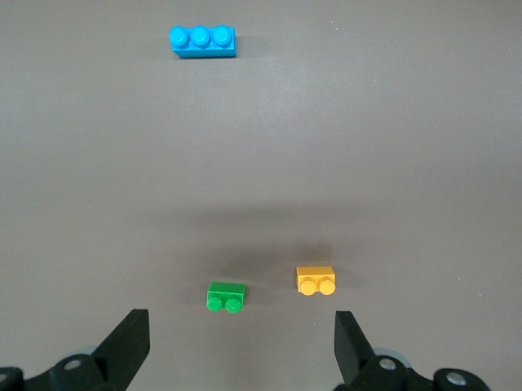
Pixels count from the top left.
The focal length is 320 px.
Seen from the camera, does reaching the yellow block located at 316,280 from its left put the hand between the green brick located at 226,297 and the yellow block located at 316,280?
Yes

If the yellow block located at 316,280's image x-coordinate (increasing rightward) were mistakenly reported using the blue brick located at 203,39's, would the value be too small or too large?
Too small

